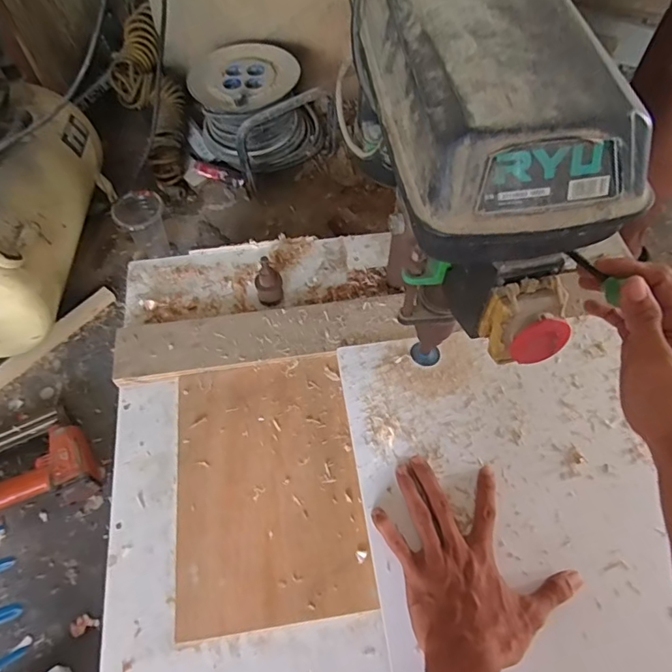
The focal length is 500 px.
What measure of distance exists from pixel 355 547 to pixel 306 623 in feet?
0.267

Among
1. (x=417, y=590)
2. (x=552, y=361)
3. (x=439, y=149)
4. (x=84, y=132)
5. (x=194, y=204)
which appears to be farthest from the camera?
(x=194, y=204)

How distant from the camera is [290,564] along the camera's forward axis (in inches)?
19.42

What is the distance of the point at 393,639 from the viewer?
44.8 cm

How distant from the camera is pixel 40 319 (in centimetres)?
74.7

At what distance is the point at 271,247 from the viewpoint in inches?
27.77

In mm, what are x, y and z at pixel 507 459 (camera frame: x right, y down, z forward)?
(182, 131, 527)

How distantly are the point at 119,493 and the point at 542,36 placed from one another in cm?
55.5

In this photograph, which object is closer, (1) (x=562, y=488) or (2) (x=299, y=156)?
(1) (x=562, y=488)

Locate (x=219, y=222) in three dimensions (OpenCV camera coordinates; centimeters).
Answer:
(-24.1, -23.6, 103.3)

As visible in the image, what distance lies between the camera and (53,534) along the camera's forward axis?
2.362 feet

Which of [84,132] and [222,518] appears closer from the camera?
[222,518]

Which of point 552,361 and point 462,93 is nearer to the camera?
point 462,93

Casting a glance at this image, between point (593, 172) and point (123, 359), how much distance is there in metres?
0.524

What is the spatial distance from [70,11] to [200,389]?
95.9cm

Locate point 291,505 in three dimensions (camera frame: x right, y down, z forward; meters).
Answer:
(-0.047, 0.178, 0.521)

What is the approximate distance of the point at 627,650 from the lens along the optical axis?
442 mm

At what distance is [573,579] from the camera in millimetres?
457

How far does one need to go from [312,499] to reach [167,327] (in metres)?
0.279

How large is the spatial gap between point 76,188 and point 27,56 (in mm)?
342

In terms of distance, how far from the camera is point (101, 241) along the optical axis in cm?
98.3

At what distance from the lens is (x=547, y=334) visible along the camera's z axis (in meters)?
0.331

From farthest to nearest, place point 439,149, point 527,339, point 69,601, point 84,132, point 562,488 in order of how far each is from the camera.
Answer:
point 84,132
point 69,601
point 562,488
point 527,339
point 439,149
